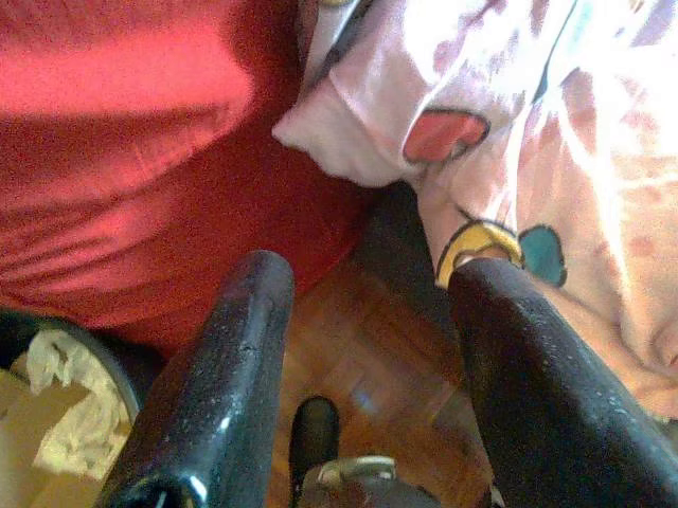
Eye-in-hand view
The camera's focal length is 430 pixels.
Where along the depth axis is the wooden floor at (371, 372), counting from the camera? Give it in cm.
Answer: around 66.3 cm
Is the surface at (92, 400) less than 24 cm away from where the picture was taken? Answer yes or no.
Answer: no
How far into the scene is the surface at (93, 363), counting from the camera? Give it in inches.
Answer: around 17.6 in
